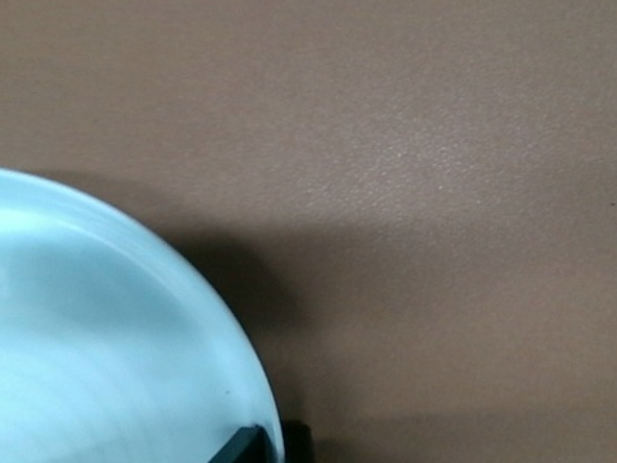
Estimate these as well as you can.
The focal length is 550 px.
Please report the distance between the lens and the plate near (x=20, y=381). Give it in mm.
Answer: The depth is 149 mm.
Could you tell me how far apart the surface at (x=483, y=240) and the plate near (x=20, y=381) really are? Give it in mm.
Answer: Roughly 135 mm.
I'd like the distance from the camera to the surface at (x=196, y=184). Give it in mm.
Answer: Approximately 152 mm.
